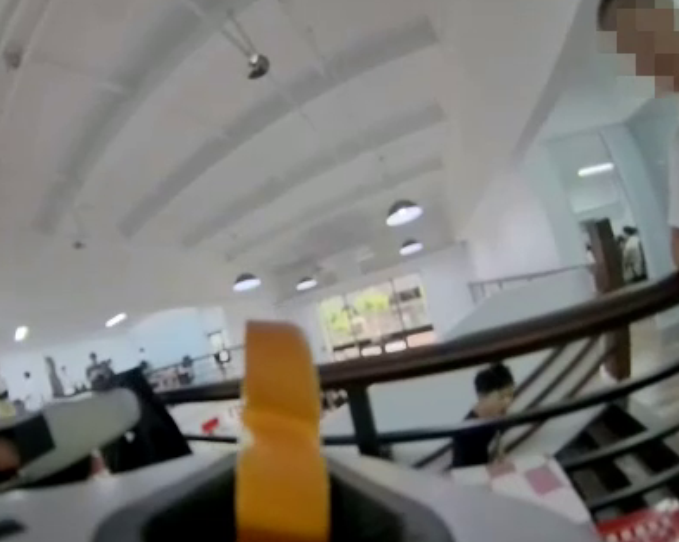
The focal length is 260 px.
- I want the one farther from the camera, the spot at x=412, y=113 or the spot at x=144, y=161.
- the spot at x=412, y=113
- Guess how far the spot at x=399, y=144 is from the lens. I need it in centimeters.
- around 412 cm
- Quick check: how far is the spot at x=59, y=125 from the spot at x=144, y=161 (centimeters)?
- around 118 cm
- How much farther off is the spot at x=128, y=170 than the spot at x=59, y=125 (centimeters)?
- around 114 cm
